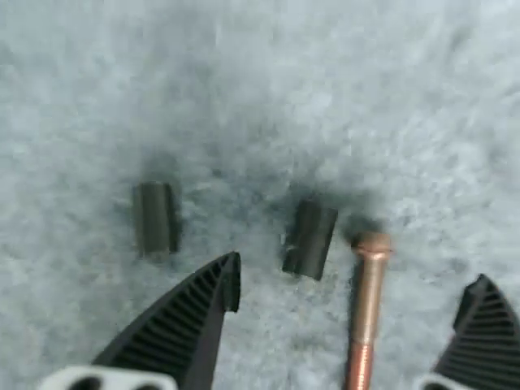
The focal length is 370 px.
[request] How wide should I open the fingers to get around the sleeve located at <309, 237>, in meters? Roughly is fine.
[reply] 0.02
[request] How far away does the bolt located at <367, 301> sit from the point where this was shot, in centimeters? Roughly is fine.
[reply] 15
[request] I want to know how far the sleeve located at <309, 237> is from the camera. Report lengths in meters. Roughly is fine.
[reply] 0.16
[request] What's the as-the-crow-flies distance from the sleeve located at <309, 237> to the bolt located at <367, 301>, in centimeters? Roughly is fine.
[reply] 4
